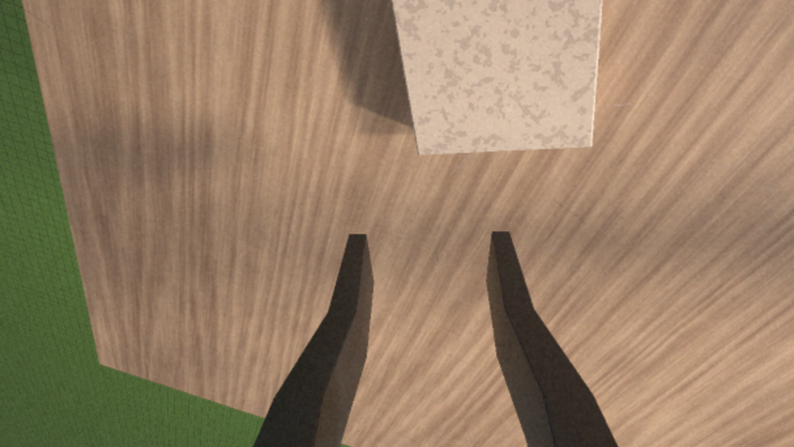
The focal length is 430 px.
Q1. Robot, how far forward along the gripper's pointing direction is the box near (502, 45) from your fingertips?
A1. ~6.5 centimetres.

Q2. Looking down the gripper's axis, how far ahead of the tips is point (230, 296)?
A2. ~9.1 centimetres.

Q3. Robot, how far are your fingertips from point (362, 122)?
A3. ~9.5 centimetres.

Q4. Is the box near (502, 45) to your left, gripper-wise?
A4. No.

